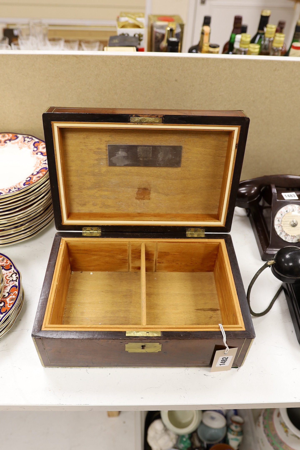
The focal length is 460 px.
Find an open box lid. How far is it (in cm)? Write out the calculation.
Location: (143, 166)
Edges: (48, 164), (240, 168)
Size in the image = sqrt((240 - 48)**2 + (168 - 164)**2) = 192 px
Actual size ~ 32.2 cm
Depth = focal length * actual size / size in the image = 460 * 32.2 / 192 = 77.1 cm
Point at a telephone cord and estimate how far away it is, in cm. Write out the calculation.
Location: (251, 285)
Edges: (259, 316), (266, 261)
Size in the image = sqrt((266 - 259)**2 + (316 - 261)**2) = 55 px
Actual size ~ 9.1 cm
Depth = focal length * actual size / size in the image = 460 * 9.1 / 55 = 76.1 cm
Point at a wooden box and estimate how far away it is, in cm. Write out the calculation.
Location: (142, 239)
Edges: (135, 365), (151, 111)
Size in the image = sqrt((151 - 135)**2 + (365 - 111)**2) = 255 px
Actual size ~ 43.0 cm
Depth = focal length * actual size / size in the image = 460 * 43.0 / 255 = 77.6 cm
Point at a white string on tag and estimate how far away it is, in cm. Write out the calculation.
Location: (224, 338)
Edges: (220, 323), (226, 353)
Size in the image = sqrt((226 - 220)**2 + (353 - 323)**2) = 31 px
Actual size ~ 4.5 cm
Depth = focal length * actual size / size in the image = 460 * 4.5 / 31 = 66.8 cm
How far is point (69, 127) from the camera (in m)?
0.727
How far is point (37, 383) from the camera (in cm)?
69.9
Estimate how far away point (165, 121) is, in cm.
71.3
